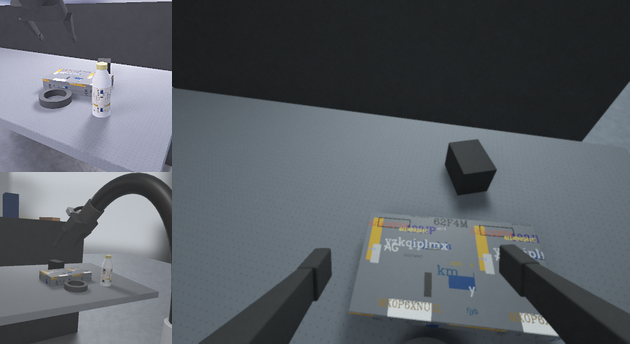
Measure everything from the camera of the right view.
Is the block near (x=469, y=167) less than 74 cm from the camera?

yes

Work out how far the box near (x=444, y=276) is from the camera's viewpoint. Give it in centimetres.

roughly 26.3 cm

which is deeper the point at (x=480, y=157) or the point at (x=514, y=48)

the point at (x=514, y=48)

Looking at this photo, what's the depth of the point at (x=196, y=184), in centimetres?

roughly 42.5 cm

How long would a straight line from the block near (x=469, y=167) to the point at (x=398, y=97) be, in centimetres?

roughly 42.2 cm

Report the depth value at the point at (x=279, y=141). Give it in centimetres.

roughly 50.9 cm

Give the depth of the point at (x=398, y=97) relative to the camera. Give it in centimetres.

roughly 69.1 cm

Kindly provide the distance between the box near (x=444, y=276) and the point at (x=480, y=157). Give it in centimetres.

roughly 21.0 cm

